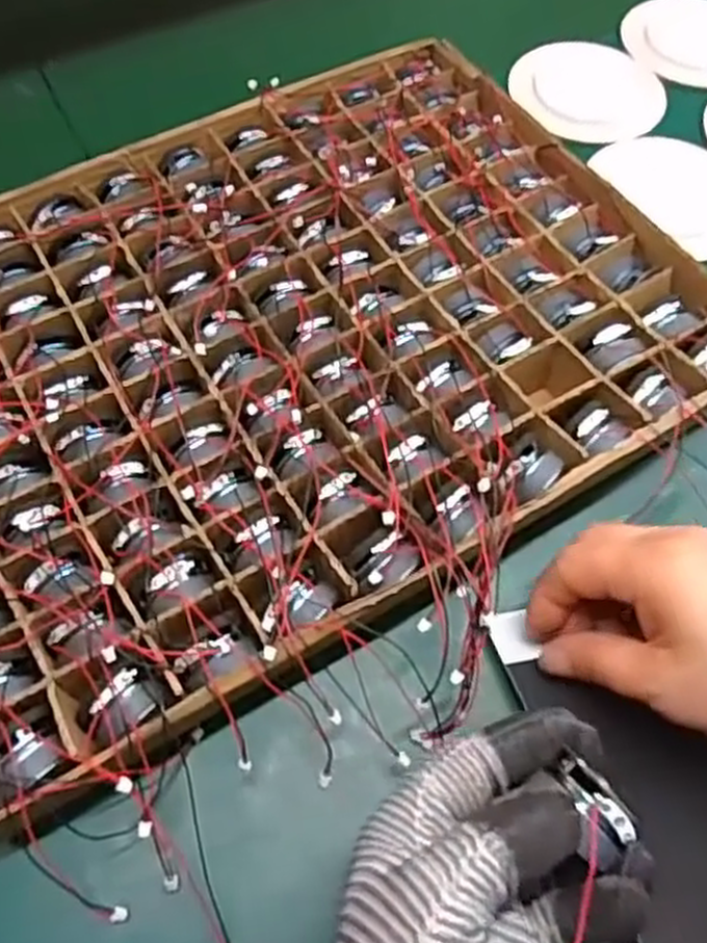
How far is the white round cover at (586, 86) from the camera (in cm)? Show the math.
Endpoints: (508, 77), (666, 109)
True size ~ 10.9 cm
Size in the image = sqrt((666 - 508)**2 + (109 - 77)**2) = 161 px
Focal length ~ 820 px
Distance from the camera = focal length * true size / size in the image = 820 * 10.9 / 161 = 55.5 cm
